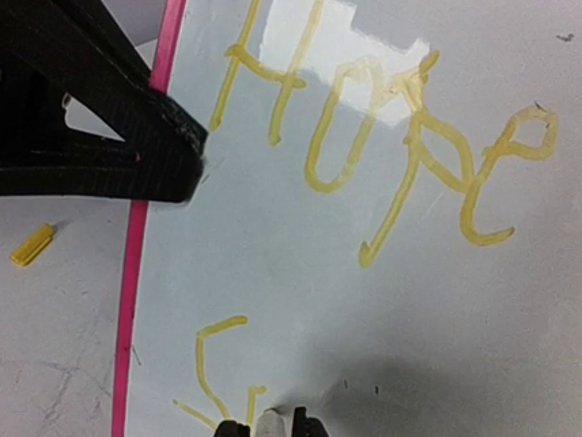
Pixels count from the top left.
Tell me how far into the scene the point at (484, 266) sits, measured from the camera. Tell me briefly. The point at (484, 266) appears at a camera distance of 11.1 centimeters.
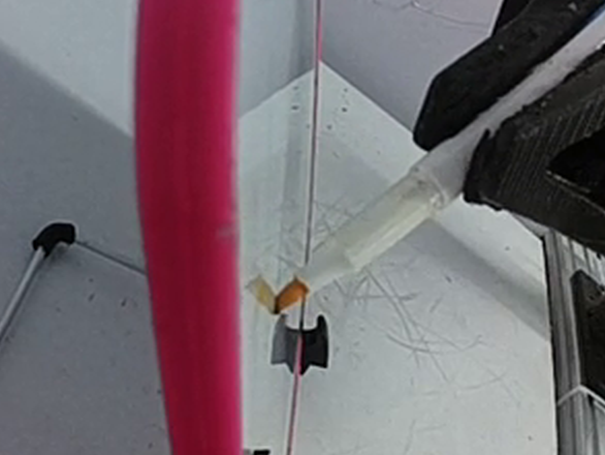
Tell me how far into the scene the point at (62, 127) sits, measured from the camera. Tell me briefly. The point at (62, 127) appears at a camera distance of 43.3 centimeters.
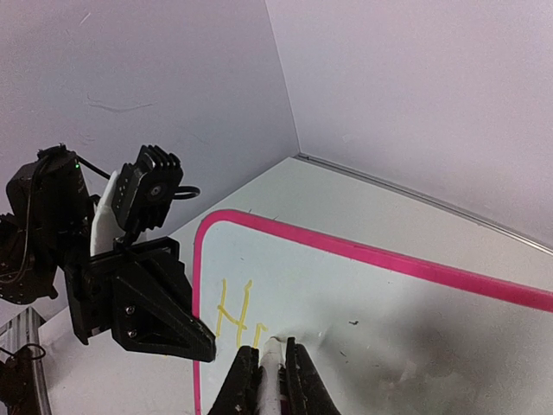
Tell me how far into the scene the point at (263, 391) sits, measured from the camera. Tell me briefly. The point at (263, 391) appears at a camera distance of 7.0 centimeters.
